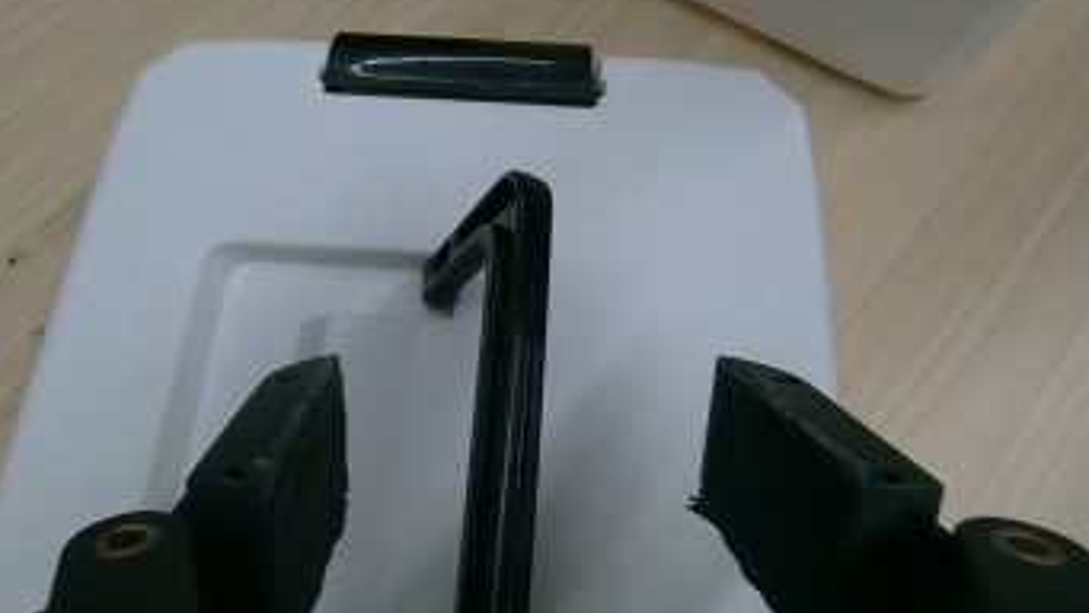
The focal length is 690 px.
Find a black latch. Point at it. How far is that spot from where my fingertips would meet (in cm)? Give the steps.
Where the fingertips would meet: pixel (529, 400), depth ≈ 11.2 cm
Black latch: pixel (461, 65), depth ≈ 17.3 cm
Ahead = object depth − fingertip depth = 17.3 − 11.2 = 6.1 cm
Right of the fingertips ≈ -1.1 cm
Down from the fingertips ≈ -8.0 cm
Distance = √(ahead² + right² + down²) = √(6.1² + (-1.1)² + (-8.0)²) = 10.1 cm
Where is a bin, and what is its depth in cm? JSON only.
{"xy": [873, 17], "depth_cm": 17.9}
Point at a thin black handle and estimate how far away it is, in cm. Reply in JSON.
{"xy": [506, 375], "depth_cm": 10.2}
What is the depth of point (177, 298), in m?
0.158
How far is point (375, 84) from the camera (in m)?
0.174
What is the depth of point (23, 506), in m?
0.143
